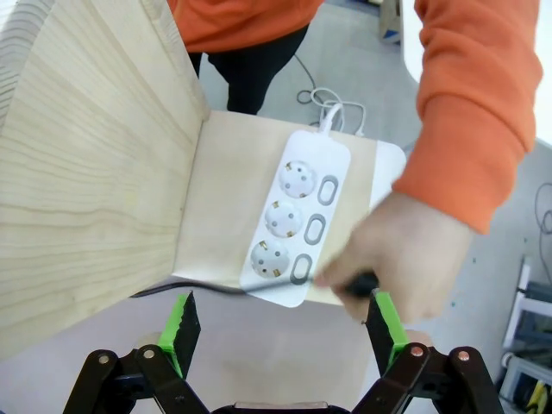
Operator: Find the depth of the surface at [260, 159].
Robot: About 13.8 in.
Operator: Okay, the power strip at pixel [294, 216] versus the surface at [395, 107]: which one's closer to the camera?
Robot: The power strip at pixel [294, 216].
Operator: Judging by depth only, is the surface at [218, 253] nearer to the viewer than the surface at [385, 77]? (Y/N)
Robot: Y.
Operator: Of the surface at [205, 267] and the surface at [321, 91], which lies nearer to the camera?
Robot: The surface at [205, 267].
Operator: Estimate how far from the lens the surface at [348, 67] is.
Robot: About 53.5 in.
Operator: Estimate the true distance between the surface at [205, 267] and the power strip at pixel [294, 216].
Robot: About 4.6 in.
Operator: Now find how far the surface at [321, 91] is from the surface at [348, 67].
Robot: About 7.9 in.
